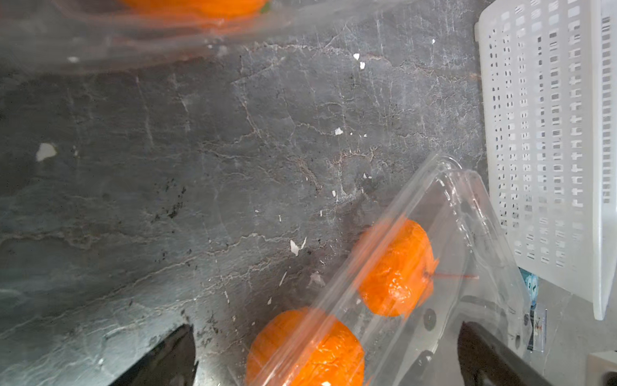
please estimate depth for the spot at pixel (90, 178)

roughly 10.8 cm

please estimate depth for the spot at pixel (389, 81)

roughly 20.7 cm

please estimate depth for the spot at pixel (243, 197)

roughly 14.2 cm

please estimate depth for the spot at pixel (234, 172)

roughly 13.9 cm

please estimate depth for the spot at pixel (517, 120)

roughly 26.6 cm

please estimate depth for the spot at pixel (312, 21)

roughly 16.4 cm

